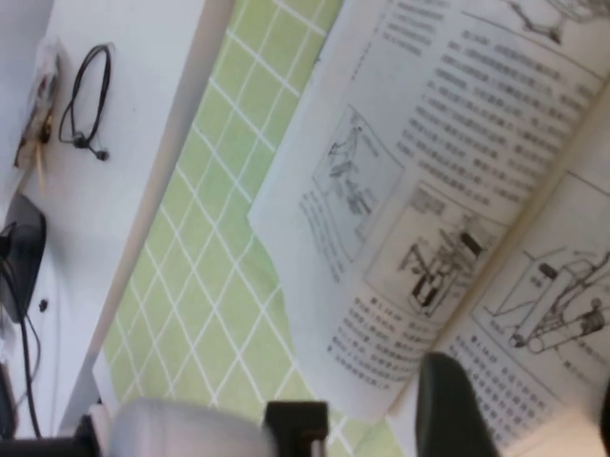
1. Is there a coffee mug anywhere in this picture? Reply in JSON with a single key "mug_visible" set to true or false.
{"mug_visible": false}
2. I need the depth offset of the spot at (125, 143) relative to point (540, 331), please.
42.1 centimeters
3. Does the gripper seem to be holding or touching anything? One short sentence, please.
It doesn't appear to be gripping anything, though its dark parts reach in front of the printed pages.
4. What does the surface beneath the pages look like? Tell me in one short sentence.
It is a light green surface with a pattern of crisscrossing white lines.
